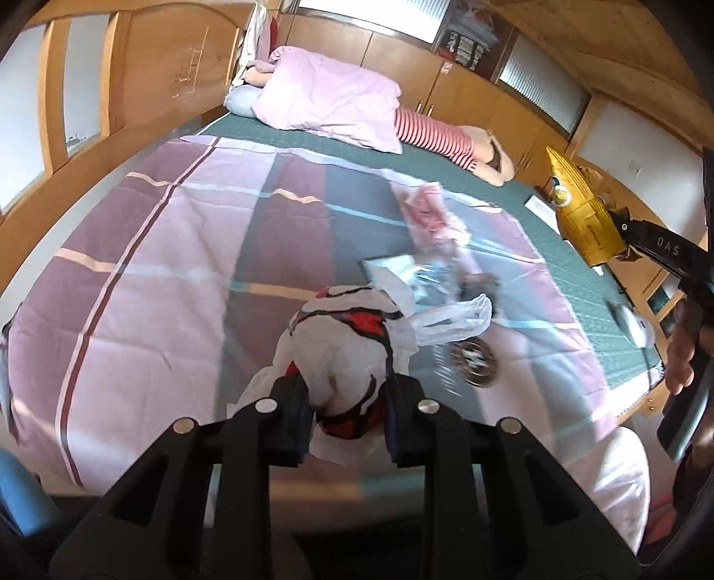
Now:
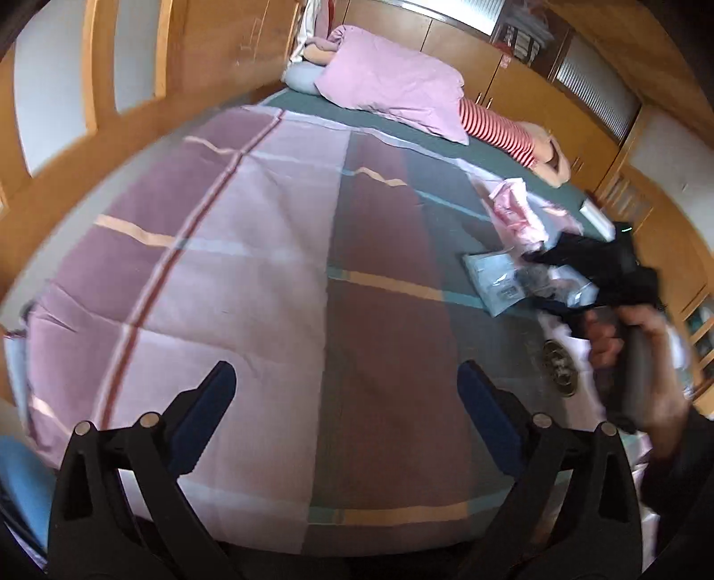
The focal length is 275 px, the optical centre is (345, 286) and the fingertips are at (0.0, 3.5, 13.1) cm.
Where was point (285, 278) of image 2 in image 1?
[197, 293]
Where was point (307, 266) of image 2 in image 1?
[215, 282]
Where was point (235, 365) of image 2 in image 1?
[155, 362]
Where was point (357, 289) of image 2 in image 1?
[256, 299]
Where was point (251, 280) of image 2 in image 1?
[170, 296]
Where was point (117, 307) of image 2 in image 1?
[74, 321]
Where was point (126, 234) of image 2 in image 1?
[80, 263]
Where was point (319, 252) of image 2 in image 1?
[227, 269]
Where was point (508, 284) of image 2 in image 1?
[405, 283]
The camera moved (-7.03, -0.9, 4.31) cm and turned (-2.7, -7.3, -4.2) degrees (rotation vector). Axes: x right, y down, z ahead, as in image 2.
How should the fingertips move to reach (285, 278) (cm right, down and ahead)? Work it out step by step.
In image 1: (197, 293)
Lens distortion: too large to triangulate
Estimated depth: about 23.5 cm
Right of the camera = (x - centre x) * depth / focal length = (285 - 345) * 23.5 / 275 = -5.1 cm
Down from the camera = (y - centre y) * depth / focal length = (278 - 286) * 23.5 / 275 = -0.7 cm
From the fingertips = (right, down, depth) - fingertips = (-5.1, -0.7, 23.5) - (0.0, 3.5, 13.1) = (-5.1, -4.2, 10.4) cm
Would the fingertips close on that exact spot? no
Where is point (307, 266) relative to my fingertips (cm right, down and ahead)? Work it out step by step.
In image 1: (215, 282)
Lens distortion: too large to triangulate
Estimated depth: about 25.0 cm
Right of the camera = (x - centre x) * depth / focal length = (307 - 345) * 25.0 / 275 = -3.5 cm
Down from the camera = (y - centre y) * depth / focal length = (266 - 286) * 25.0 / 275 = -1.8 cm
From the fingertips = (right, down, depth) - fingertips = (-3.5, -1.8, 25.0) - (0.0, 3.5, 13.1) = (-3.5, -5.3, 11.9) cm
Would the fingertips close on that exact spot? no
